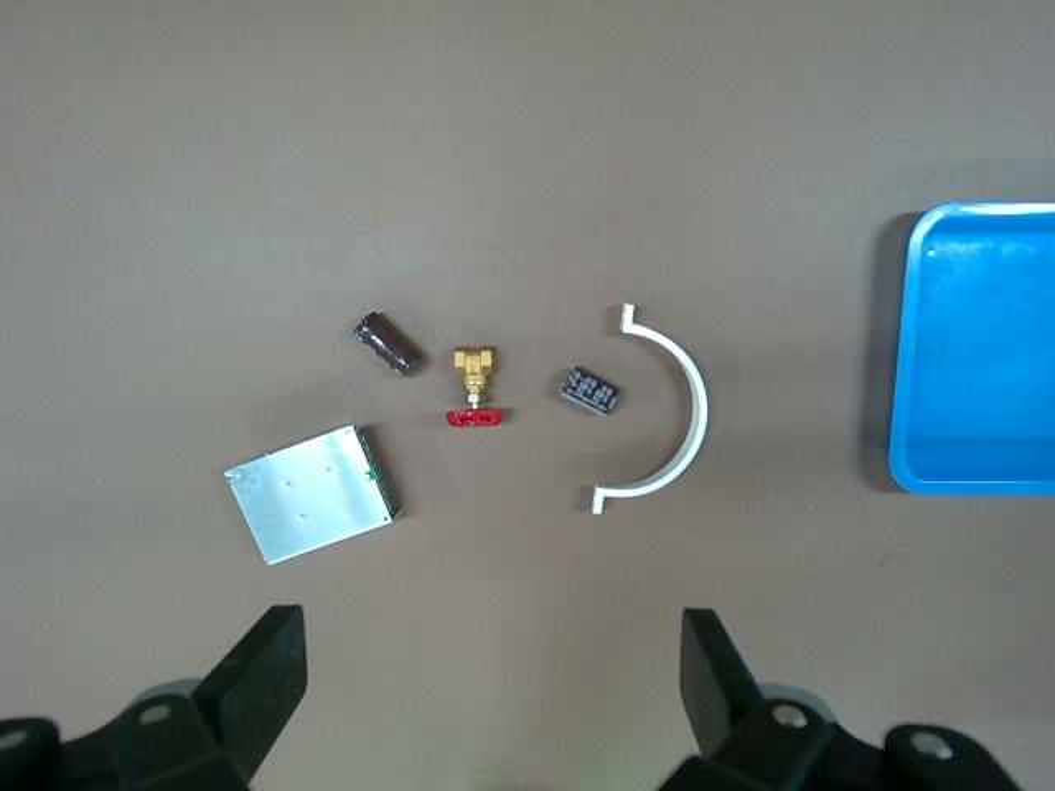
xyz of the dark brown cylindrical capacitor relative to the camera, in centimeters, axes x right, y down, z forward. (-14.3, -6.5, 57.8)
